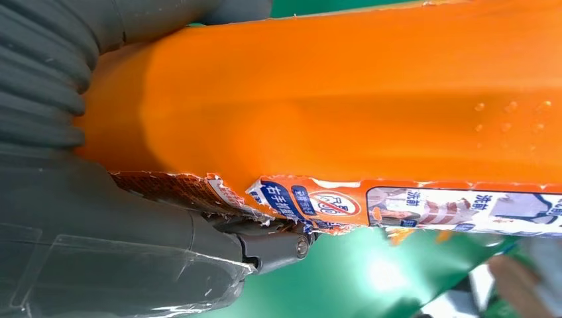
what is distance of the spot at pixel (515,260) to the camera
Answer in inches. 26.4 inches
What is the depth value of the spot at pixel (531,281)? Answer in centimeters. 63.2 centimeters
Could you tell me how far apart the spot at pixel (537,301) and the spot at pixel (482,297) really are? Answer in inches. 5.1 inches
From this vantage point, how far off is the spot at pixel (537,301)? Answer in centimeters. 60.4 centimeters
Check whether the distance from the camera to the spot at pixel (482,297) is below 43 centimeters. no
